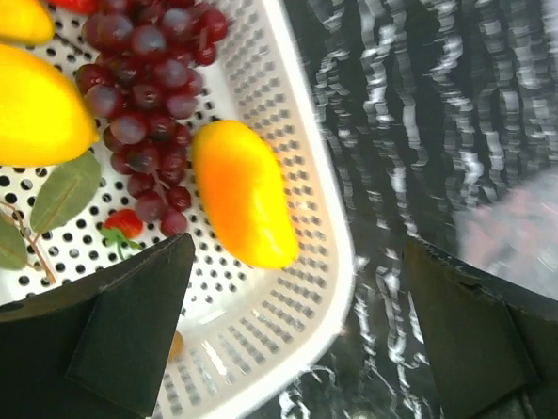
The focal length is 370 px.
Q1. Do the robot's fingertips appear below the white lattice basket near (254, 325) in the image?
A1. no

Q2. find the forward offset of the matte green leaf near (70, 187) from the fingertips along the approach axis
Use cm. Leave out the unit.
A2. 8.5

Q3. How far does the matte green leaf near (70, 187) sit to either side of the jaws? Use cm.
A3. left by 16.0

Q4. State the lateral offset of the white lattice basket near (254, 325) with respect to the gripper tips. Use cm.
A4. left by 3.6

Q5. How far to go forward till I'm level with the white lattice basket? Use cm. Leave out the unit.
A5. 2.6

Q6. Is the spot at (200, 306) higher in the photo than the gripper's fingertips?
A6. no

